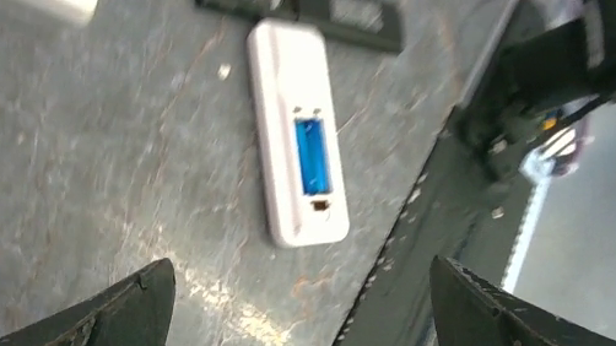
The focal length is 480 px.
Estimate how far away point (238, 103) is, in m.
0.28
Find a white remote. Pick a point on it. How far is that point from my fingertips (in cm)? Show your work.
Where the fingertips would meet: pixel (300, 272), depth: about 14.9 cm
White remote: pixel (288, 60), depth: about 27.9 cm
Forward = object depth - fingertip depth = 27.9 - 14.9 = 13.0 cm
Right of the fingertips: about -0.9 cm
Down from the fingertips: about -10.6 cm
Straight-line distance = sqrt(forward^2 + right^2 + down^2) = sqrt(13.0^2 + (-0.9)^2 + (-10.6)^2) = 16.8 cm
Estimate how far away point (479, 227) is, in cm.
37.7
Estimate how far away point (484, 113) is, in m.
0.39
